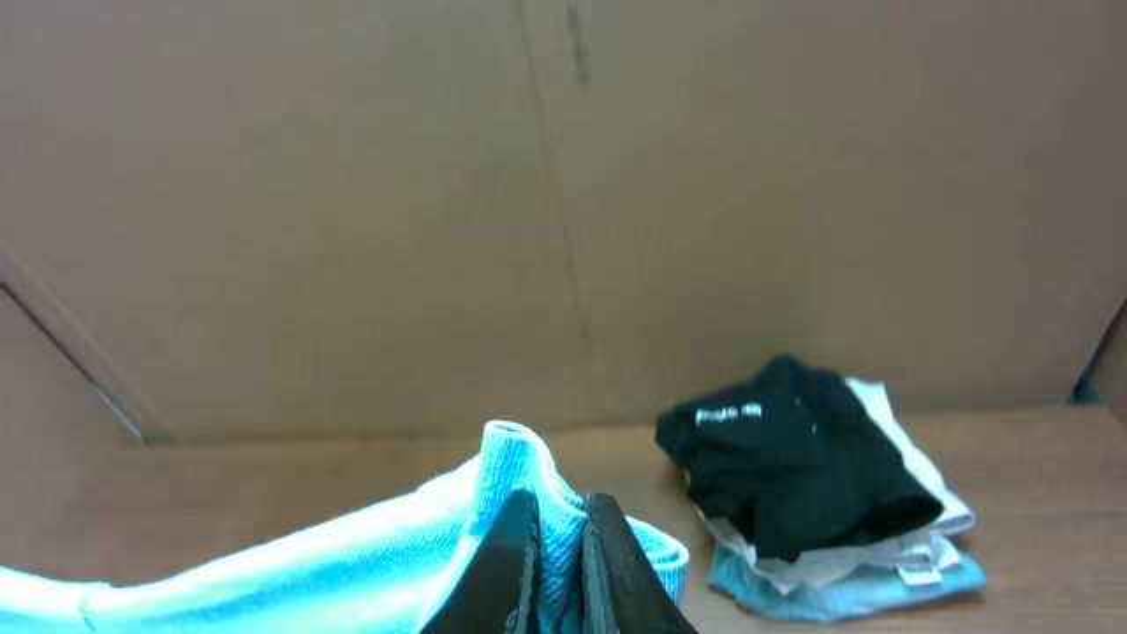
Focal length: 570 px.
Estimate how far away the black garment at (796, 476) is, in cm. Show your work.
Physical size ≈ 21.7 cm
Endpoints: (726, 388), (850, 544)
Apparent size = √((850 − 726)² + (544 − 388)²) = 199 px
Depth = focal length × physical size / apparent size = 570 × 21.7 / 199 = 62.2 cm
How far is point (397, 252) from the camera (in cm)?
72.2
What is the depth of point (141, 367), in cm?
92.5
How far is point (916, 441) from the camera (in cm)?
76.2
